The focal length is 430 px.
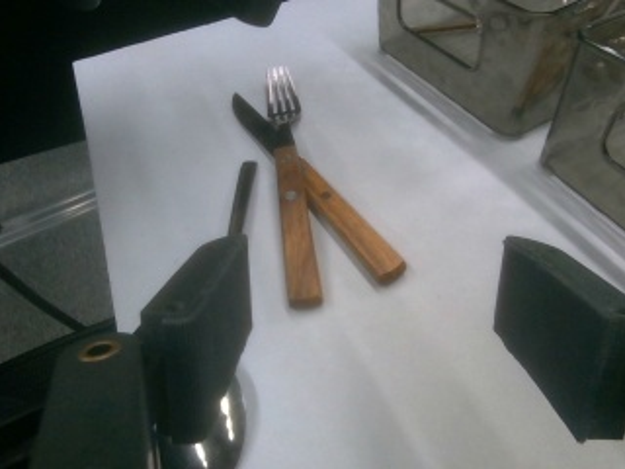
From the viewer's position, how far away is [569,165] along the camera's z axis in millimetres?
215

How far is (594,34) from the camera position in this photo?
185 mm

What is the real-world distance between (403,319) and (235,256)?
12.2cm

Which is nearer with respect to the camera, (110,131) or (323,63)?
(110,131)

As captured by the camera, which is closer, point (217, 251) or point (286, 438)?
point (217, 251)

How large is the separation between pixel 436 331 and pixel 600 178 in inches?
4.43

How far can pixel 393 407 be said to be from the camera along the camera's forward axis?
0.551ft

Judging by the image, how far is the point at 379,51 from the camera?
339 mm

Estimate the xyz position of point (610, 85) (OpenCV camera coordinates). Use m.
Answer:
(0.128, -0.064, 0.175)

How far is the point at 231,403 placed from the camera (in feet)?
0.582

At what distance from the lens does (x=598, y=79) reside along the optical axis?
0.587ft

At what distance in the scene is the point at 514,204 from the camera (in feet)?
0.733

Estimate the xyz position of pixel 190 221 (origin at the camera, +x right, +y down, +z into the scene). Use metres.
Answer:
(-0.070, -0.007, 0.248)

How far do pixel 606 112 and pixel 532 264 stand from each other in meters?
0.144

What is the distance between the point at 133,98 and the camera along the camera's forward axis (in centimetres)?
33.9

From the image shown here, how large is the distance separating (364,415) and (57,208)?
4.379ft

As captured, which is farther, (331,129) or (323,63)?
(323,63)

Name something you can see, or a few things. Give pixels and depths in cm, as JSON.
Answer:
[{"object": "wooden-handled fork", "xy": [290, 200], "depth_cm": 22.6}]
